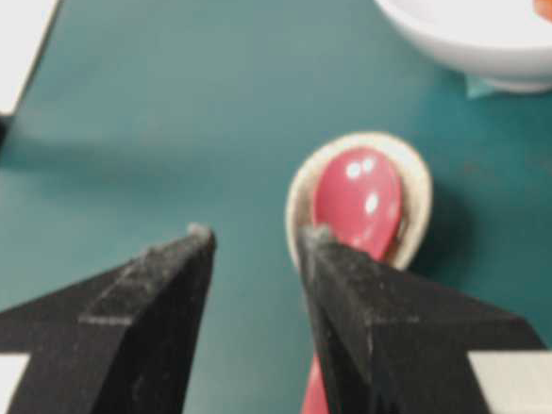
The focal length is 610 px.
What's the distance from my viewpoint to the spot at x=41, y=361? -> 3.1 inches
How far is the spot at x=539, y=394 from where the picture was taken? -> 2.9 inches
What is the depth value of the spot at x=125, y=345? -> 3.3 inches
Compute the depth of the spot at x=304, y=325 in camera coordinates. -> 10.8 inches
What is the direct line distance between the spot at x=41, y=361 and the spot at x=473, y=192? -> 9.8 inches
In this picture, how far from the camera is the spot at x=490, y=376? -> 3.0 inches
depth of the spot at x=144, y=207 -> 13.8 inches
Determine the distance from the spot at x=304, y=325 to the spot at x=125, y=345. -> 7.7 inches
